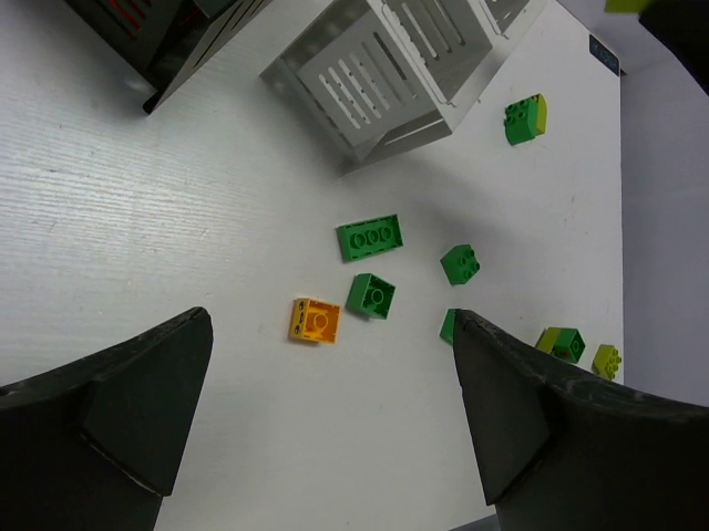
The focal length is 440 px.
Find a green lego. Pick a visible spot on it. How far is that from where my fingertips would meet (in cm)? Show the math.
Where the fingertips would meet: at (330, 318), depth: about 14.9 cm
Green lego: at (372, 237), depth: about 40.0 cm
Forward = object depth - fingertip depth = 40.0 - 14.9 = 25.1 cm
Right of the fingertips: about 3.0 cm
Down from the fingertips: about -4.6 cm
Distance = sqrt(forward^2 + right^2 + down^2) = sqrt(25.1^2 + 3.0^2 + (-4.6)^2) = 25.7 cm
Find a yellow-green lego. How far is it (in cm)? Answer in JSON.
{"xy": [606, 360], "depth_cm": 64.1}
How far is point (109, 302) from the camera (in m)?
0.278
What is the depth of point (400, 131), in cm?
34.0
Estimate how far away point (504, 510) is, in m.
0.100
